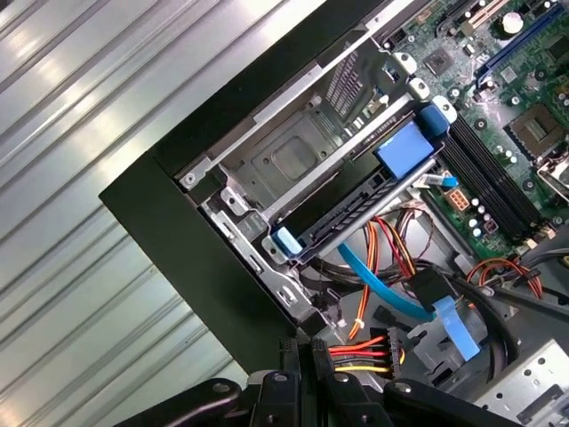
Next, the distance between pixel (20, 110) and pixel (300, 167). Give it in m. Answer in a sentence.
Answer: distance from pixel (20, 110) to pixel (300, 167) is roughly 0.287 meters
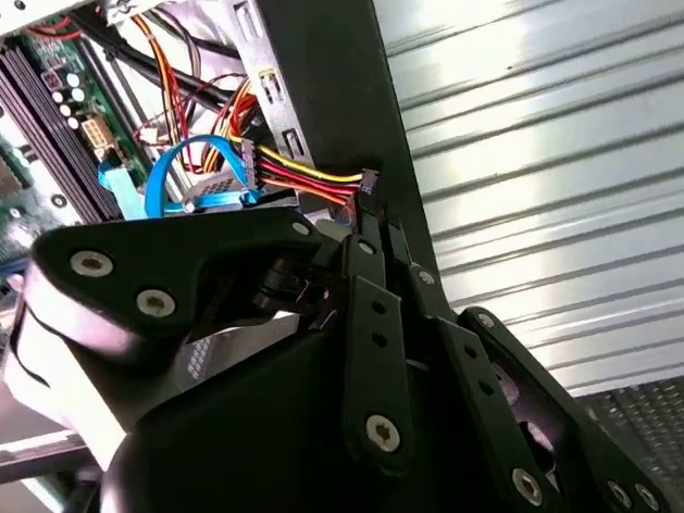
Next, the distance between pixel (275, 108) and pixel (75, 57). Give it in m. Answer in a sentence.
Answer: distance from pixel (275, 108) to pixel (75, 57) is roughly 0.216 meters
